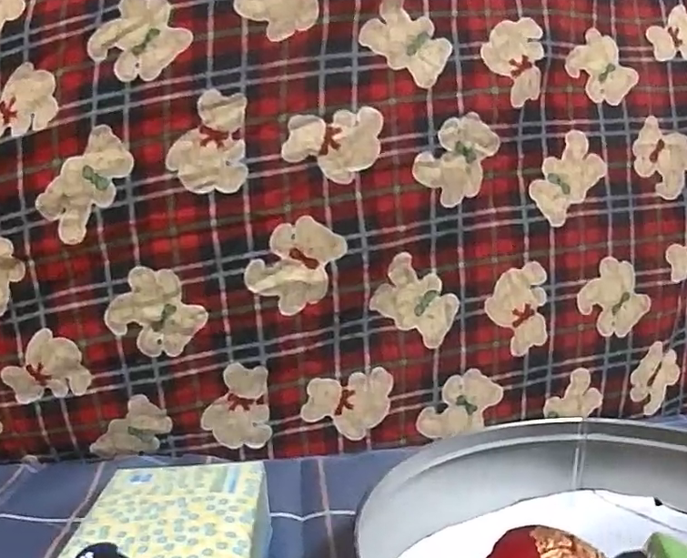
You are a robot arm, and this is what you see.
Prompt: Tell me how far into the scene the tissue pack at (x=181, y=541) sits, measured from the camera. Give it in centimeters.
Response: Close to 21.2 cm.

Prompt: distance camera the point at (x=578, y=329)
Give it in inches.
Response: It's about 18.0 in away.

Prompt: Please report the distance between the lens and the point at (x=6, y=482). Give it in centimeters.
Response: Estimated at 36.6 cm.

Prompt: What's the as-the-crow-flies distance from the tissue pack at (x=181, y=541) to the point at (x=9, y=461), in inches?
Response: Around 11.3 in, point to point.

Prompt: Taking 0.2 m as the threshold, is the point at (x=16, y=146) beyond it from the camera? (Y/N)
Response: Y

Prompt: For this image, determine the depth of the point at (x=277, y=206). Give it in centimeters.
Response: 40.0 cm.

